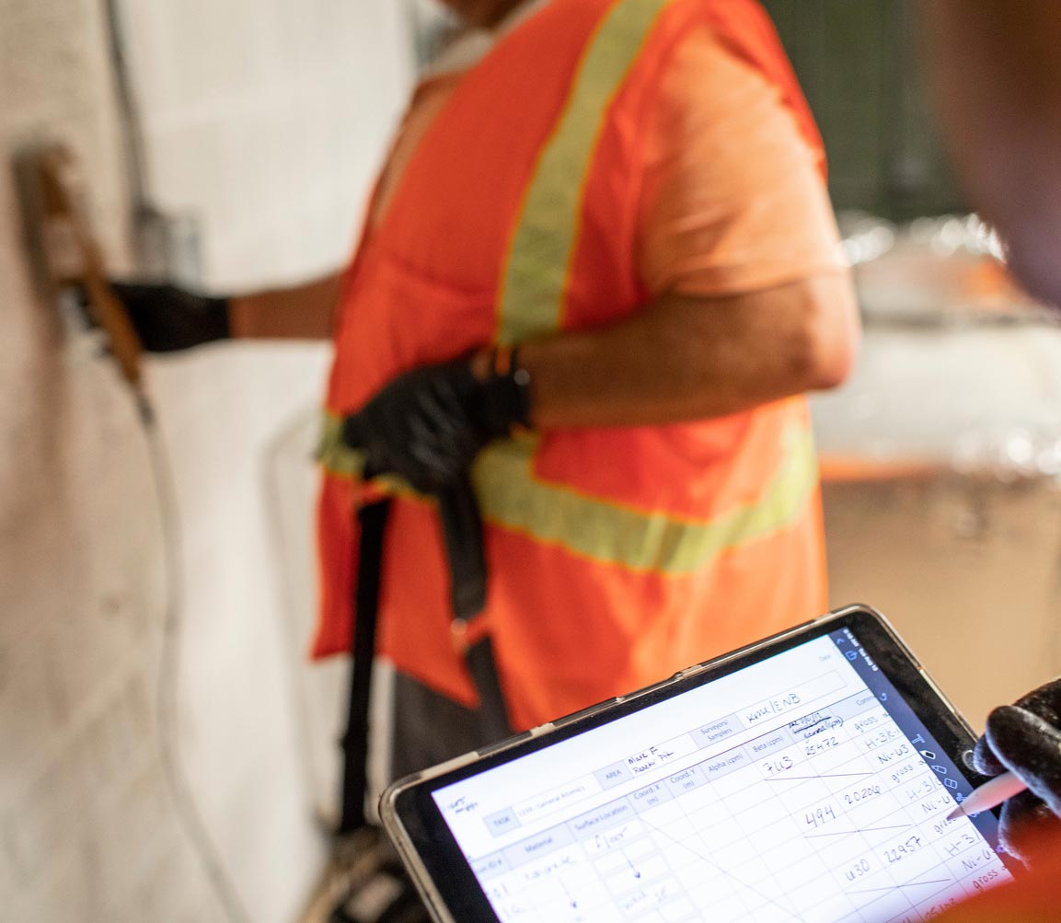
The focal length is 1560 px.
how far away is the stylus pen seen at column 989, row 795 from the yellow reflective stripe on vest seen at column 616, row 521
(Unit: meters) 0.54 m.
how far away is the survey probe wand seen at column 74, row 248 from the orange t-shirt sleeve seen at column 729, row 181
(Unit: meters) 0.63 m.
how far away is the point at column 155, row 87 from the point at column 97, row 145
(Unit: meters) 0.13 m.
